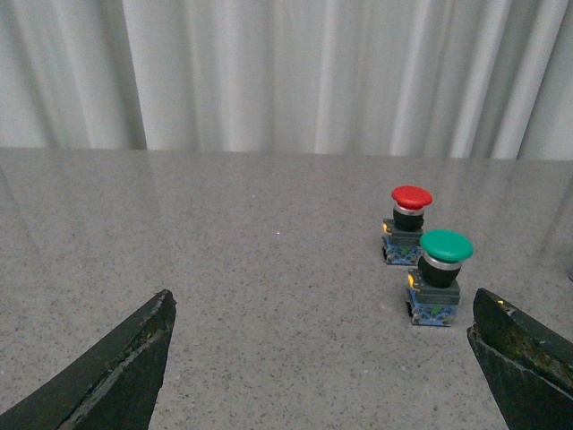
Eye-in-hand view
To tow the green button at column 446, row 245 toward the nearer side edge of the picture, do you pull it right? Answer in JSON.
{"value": "yes"}
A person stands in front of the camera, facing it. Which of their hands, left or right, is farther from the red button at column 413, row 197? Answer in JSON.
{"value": "right"}
